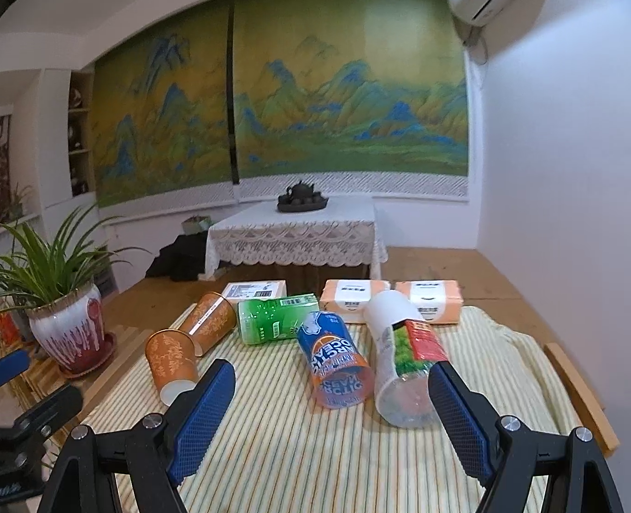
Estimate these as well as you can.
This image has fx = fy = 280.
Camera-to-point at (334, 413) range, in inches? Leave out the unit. 11.0
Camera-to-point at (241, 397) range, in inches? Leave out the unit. 12.2
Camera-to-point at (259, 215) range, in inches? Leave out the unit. 52.3
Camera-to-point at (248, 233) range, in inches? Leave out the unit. 46.2
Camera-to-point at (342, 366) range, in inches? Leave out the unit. 10.5
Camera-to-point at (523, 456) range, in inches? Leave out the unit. 1.8
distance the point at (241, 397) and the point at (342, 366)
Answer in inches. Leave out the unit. 5.5
